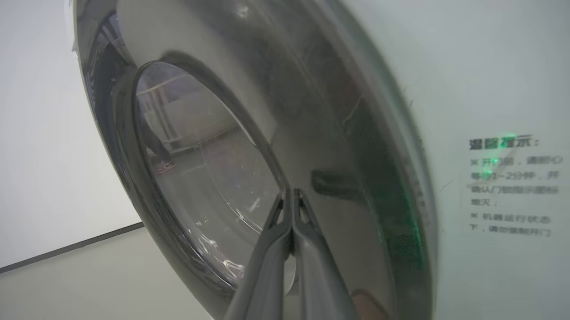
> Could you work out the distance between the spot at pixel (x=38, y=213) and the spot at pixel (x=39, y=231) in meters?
0.084
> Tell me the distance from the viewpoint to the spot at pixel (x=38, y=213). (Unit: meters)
0.951
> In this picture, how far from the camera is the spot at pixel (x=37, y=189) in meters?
0.939
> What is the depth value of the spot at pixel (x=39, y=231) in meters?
0.955
